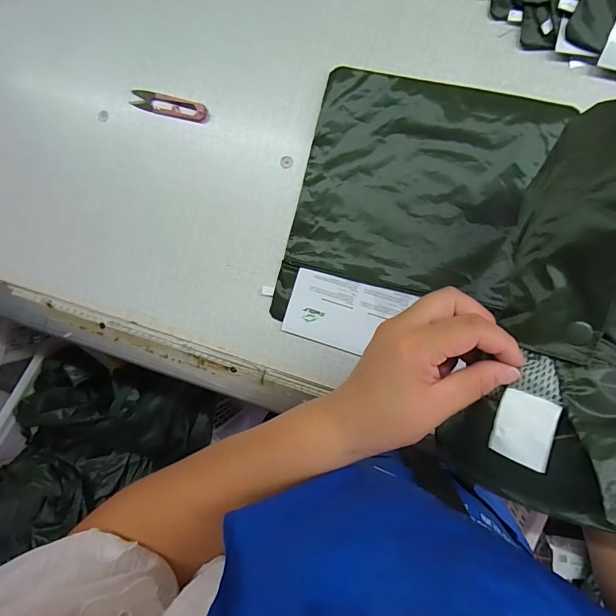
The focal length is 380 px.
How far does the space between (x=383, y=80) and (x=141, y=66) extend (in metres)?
0.31

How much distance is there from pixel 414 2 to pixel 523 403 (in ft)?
1.47

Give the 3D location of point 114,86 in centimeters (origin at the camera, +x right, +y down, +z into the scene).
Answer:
(-24.9, -28.4, 49.3)

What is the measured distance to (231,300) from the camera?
1.509 ft

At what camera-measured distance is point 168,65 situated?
1.595 feet

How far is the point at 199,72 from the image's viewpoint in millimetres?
479

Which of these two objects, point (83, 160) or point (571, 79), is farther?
point (83, 160)

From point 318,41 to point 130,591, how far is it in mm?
533

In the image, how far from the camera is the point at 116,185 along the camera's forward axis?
19.15 inches

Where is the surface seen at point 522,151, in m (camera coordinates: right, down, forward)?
(0.223, -0.163, 0.398)

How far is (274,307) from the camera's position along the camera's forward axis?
1.478 feet

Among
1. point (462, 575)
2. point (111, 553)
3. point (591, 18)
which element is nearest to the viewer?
point (462, 575)

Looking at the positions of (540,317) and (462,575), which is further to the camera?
(540,317)

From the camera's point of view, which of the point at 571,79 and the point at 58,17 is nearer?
the point at 571,79

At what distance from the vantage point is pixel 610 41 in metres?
0.38

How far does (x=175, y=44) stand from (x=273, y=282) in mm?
334

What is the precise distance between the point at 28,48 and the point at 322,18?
1.312ft

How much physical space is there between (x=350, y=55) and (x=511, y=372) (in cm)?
39.3

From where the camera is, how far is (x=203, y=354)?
0.47 metres

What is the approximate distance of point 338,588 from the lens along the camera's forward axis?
0.531 ft

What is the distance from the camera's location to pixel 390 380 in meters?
0.22

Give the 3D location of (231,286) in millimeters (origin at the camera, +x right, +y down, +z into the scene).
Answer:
(-91, -26, 461)

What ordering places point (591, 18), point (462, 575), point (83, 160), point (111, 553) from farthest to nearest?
point (83, 160)
point (591, 18)
point (111, 553)
point (462, 575)
